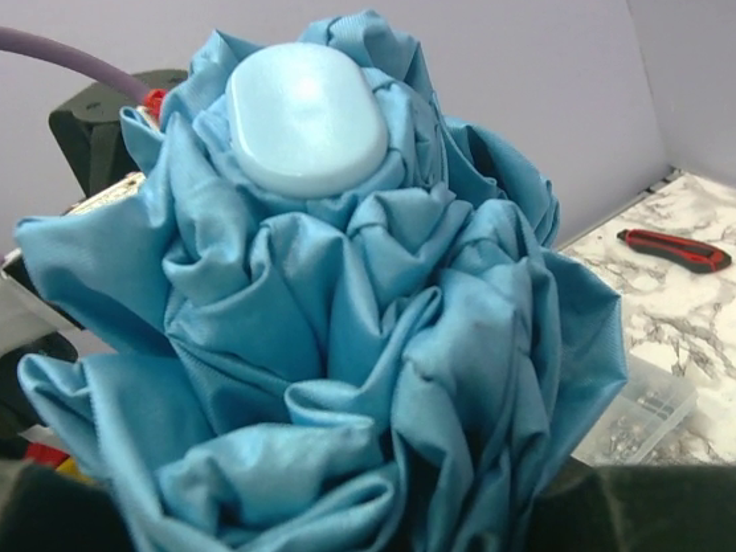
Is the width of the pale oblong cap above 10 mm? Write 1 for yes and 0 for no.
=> 1
